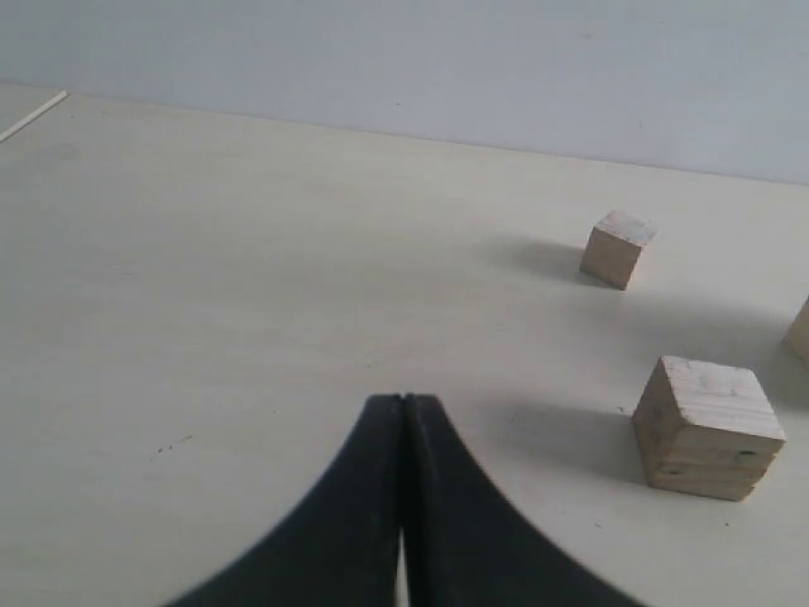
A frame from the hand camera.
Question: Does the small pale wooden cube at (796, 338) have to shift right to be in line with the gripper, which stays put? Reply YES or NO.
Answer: NO

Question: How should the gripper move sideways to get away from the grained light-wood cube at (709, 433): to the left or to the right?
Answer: left

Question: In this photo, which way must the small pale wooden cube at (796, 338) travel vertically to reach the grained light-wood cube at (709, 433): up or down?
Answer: down

